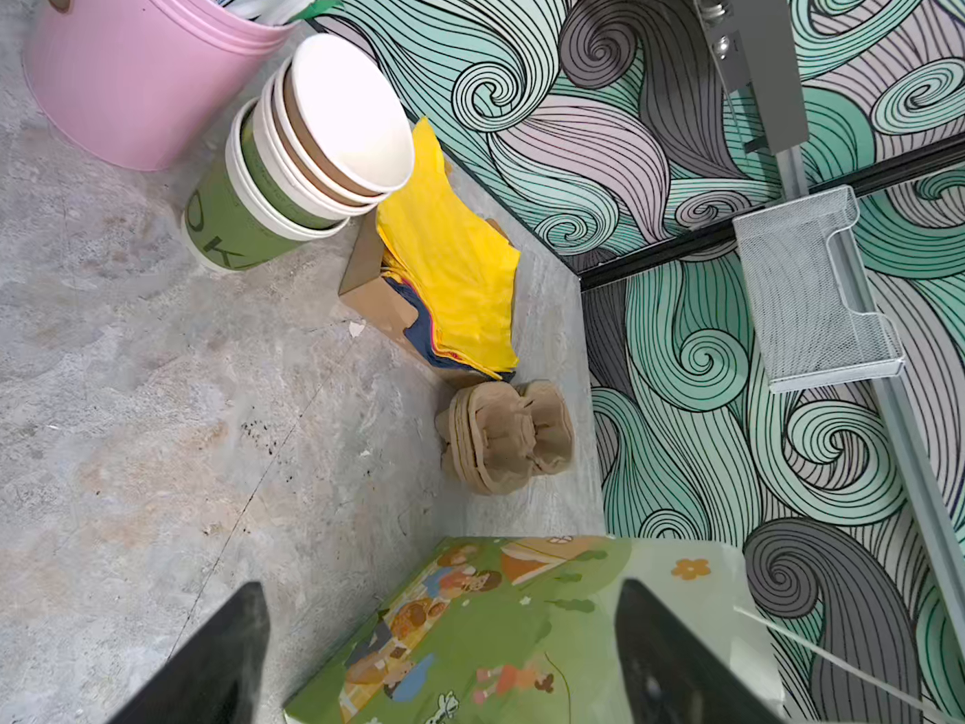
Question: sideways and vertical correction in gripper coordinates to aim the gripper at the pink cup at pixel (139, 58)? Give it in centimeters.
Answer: 16.5 left; 9.9 up

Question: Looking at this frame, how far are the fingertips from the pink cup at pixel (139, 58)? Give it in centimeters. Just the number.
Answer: 29.6

